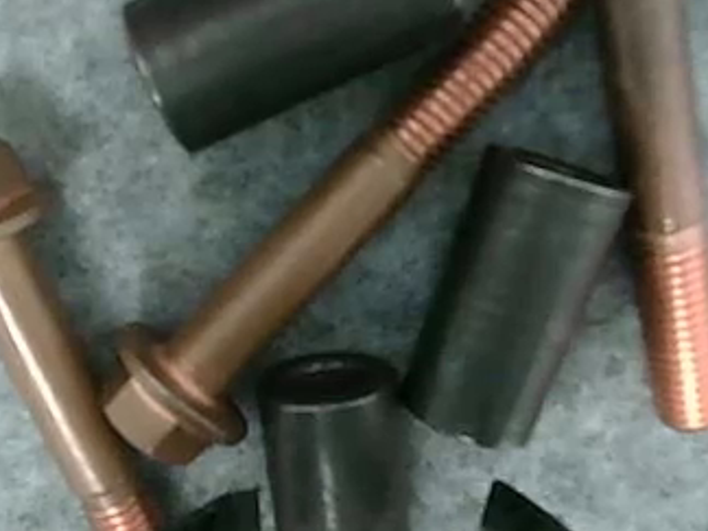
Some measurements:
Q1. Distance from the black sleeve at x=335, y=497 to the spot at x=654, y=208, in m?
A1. 0.053 meters

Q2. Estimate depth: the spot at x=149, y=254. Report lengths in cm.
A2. 12.9 centimeters

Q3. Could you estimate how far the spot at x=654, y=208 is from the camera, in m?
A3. 0.122 meters

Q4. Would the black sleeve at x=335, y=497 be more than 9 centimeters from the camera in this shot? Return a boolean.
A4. True

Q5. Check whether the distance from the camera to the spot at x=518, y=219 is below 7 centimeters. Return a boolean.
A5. False

